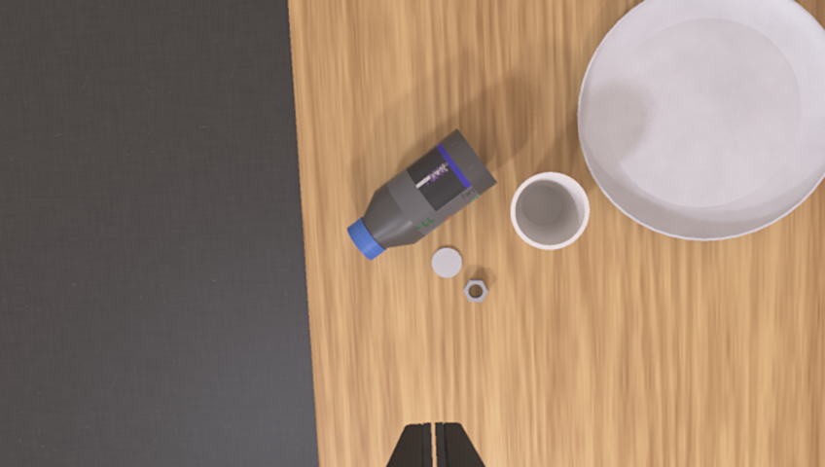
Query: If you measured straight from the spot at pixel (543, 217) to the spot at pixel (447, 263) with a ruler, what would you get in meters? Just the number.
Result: 0.08
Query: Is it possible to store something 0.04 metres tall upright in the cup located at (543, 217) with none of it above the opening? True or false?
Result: True.
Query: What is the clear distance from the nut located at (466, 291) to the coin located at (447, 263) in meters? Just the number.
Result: 0.01
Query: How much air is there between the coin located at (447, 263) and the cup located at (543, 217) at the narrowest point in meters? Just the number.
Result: 0.05
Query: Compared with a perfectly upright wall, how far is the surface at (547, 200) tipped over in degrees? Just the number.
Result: 90
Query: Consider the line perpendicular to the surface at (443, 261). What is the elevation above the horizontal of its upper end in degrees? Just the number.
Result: 90
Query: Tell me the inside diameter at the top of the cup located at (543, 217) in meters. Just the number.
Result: 0.04
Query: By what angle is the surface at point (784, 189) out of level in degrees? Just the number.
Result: 22
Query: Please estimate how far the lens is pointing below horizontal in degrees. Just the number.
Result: 81
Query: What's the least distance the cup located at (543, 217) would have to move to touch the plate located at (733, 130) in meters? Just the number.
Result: 0.02
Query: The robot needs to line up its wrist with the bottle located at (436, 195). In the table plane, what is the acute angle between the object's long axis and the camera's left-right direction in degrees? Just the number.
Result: 37
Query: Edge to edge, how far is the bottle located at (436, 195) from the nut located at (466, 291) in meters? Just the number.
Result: 0.05
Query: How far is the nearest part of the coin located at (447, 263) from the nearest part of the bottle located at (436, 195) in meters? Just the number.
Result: 0.02
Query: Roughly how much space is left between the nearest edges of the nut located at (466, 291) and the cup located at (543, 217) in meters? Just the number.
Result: 0.05
